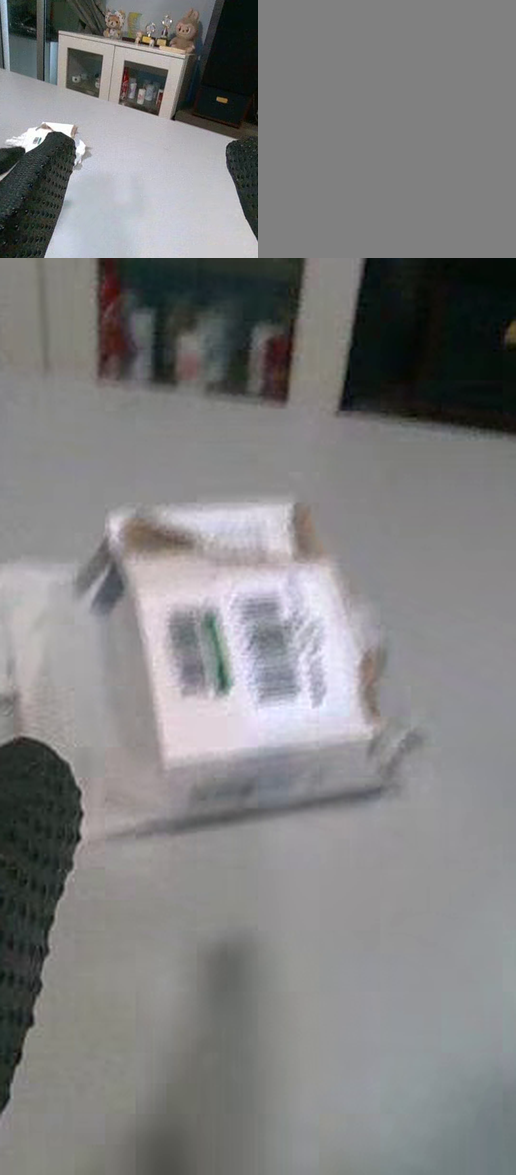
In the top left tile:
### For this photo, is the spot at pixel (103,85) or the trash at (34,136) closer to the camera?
trash at (34,136)

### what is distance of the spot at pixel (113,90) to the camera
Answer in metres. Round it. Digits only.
1.26

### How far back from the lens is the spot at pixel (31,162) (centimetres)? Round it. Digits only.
7

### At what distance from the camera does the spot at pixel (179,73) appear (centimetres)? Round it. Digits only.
108

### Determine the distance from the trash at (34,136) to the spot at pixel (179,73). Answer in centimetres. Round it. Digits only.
82

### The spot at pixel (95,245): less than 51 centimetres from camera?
yes

